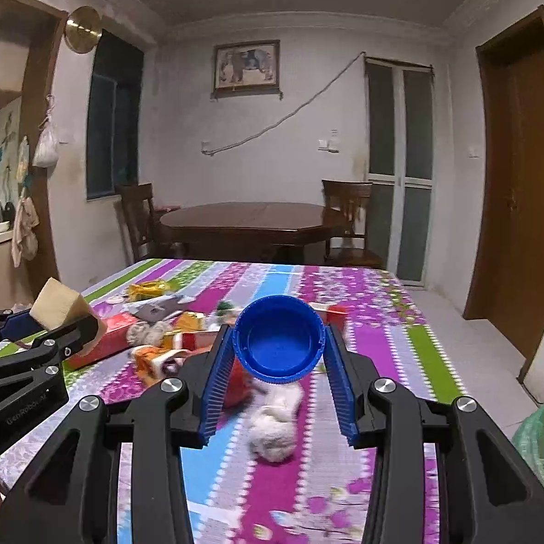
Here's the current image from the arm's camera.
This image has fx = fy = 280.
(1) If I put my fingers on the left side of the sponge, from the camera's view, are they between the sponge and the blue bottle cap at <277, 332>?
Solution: no
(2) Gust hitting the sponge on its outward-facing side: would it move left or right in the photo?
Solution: right
